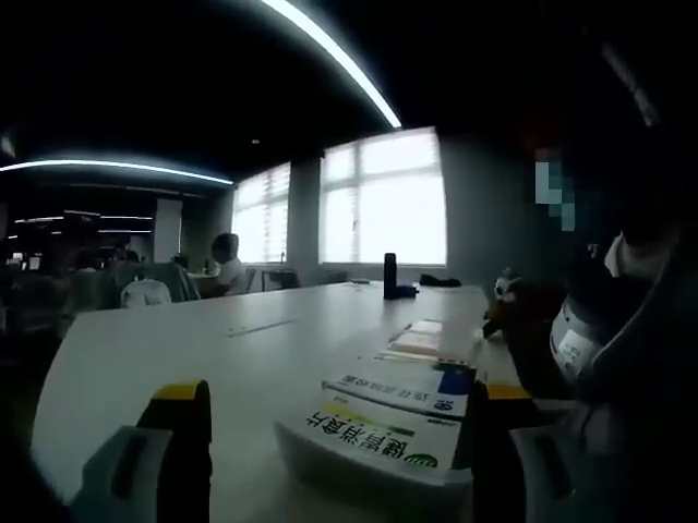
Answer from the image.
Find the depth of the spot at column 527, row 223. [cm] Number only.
184.2
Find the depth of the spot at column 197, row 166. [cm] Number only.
361.9
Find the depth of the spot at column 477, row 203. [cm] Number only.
215.4
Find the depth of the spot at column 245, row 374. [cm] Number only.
31.6
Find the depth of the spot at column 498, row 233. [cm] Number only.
204.3
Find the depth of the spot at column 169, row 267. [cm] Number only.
102.5
